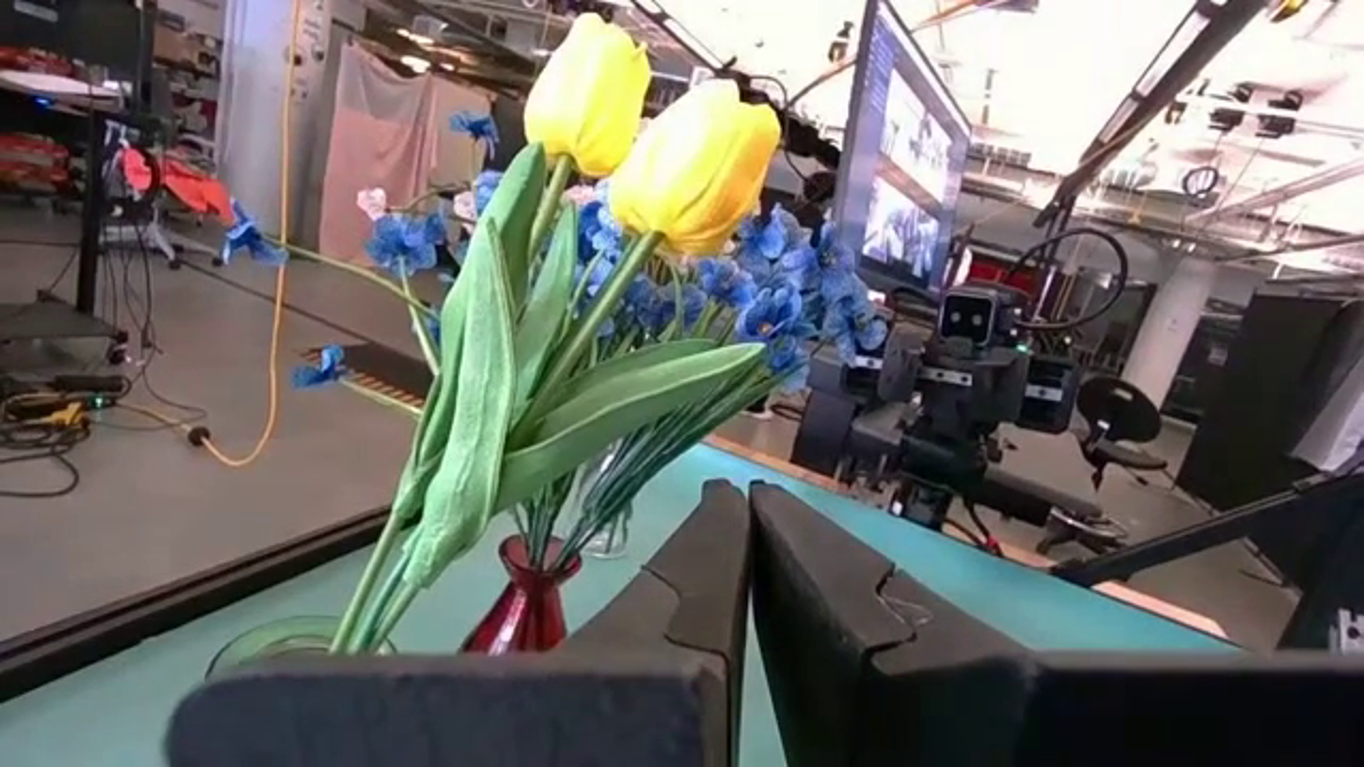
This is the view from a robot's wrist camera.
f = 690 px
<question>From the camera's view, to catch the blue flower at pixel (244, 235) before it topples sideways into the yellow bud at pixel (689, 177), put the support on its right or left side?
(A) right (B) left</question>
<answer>A</answer>
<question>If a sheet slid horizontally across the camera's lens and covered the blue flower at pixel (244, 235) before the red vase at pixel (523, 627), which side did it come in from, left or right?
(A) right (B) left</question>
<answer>B</answer>
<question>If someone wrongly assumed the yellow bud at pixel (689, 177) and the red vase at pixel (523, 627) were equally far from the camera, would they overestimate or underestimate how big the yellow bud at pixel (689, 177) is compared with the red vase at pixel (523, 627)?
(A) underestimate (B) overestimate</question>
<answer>B</answer>
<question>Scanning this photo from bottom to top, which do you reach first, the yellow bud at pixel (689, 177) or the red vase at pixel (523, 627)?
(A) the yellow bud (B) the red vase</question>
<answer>B</answer>
